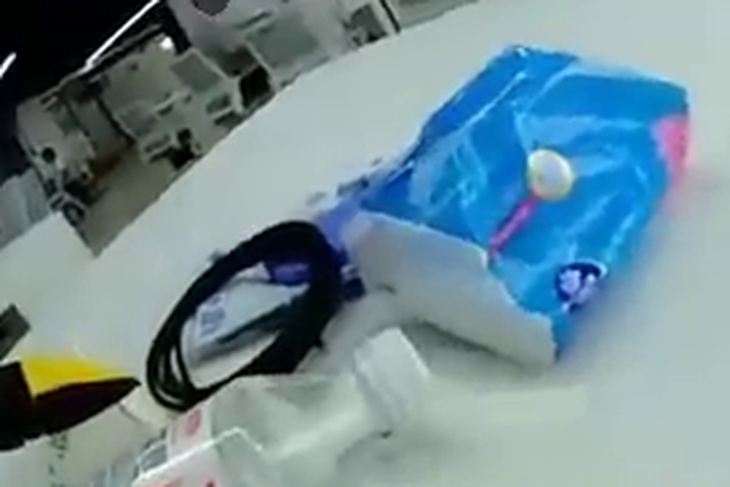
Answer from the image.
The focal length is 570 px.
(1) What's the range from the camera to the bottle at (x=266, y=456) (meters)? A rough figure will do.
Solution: 0.17 m.
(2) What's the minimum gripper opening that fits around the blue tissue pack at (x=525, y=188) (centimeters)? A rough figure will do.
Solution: 9 cm.
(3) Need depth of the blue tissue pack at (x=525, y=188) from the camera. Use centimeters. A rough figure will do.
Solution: 19 cm.
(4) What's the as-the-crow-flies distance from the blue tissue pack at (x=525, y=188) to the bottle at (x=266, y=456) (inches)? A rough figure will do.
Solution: 5 in.
